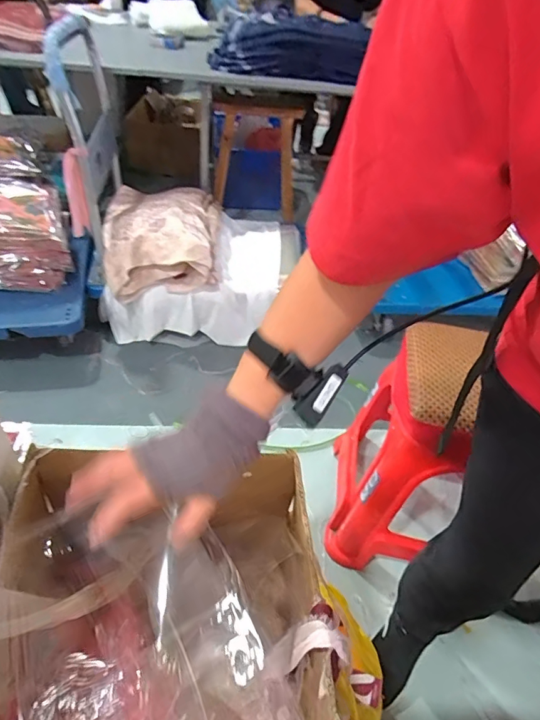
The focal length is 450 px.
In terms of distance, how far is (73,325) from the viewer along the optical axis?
133.0cm

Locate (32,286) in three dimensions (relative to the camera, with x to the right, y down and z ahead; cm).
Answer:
(-73.8, -22.6, 139.0)

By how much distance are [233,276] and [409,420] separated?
0.896 meters

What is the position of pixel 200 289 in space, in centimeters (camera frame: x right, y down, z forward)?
(-22.7, -22.5, 147.8)

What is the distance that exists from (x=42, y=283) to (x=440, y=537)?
51.22 inches

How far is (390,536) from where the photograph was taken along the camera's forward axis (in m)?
0.995

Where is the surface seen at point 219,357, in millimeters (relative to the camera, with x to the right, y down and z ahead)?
(-178, -6, 1578)

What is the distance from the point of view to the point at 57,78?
120.8cm

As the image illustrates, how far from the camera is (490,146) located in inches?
8.87

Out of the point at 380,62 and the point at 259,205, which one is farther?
the point at 259,205

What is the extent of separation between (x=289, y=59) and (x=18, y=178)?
100.4 centimetres

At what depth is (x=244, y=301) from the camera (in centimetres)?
161.4

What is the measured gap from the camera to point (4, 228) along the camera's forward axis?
1.257m

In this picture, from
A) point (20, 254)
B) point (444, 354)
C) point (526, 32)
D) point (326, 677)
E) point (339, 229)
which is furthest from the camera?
point (20, 254)

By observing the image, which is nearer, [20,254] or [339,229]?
[339,229]

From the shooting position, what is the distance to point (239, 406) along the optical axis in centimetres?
45.1

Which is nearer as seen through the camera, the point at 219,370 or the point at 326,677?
the point at 326,677

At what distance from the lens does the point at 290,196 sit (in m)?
2.004

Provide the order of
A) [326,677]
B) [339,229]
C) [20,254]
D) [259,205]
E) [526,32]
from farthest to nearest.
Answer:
[259,205] → [20,254] → [326,677] → [339,229] → [526,32]

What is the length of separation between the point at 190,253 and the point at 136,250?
16.1 cm

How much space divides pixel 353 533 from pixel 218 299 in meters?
0.870

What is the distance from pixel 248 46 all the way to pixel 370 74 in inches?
65.38

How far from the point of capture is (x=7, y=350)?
4.464 feet
